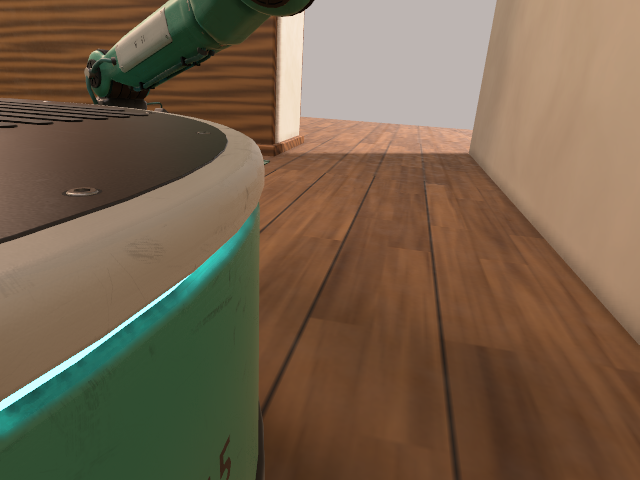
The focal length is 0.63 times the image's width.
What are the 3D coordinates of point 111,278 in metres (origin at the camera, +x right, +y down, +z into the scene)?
(-0.037, 0.007, 0.073)

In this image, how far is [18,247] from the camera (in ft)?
0.23

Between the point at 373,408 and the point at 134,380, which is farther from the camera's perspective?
the point at 373,408

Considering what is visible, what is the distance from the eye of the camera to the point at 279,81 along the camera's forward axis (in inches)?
70.83

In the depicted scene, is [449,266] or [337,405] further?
[449,266]

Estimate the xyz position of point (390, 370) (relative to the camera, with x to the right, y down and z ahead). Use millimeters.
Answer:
(80, 149, 469)

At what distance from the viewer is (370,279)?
690 millimetres

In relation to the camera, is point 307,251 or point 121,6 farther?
point 121,6

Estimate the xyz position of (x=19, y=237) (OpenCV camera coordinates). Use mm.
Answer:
(-53, 0, 72)

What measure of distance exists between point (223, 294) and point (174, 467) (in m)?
0.05

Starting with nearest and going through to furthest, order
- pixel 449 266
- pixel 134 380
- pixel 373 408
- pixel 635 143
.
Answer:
pixel 134 380, pixel 373 408, pixel 635 143, pixel 449 266

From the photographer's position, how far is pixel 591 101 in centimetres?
79.5

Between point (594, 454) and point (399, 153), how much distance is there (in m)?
1.86

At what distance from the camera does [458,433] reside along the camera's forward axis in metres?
0.39

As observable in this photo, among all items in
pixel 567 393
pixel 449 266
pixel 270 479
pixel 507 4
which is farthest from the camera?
pixel 507 4

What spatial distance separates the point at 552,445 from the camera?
0.38 metres

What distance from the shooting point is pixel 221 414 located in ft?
0.45

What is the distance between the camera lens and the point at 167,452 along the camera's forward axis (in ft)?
0.34

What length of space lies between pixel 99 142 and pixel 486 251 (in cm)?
80.6

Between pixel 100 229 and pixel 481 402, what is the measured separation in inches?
17.43

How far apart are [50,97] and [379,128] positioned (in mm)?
2325

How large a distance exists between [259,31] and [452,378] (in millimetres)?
1618

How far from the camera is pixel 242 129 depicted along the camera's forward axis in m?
1.82
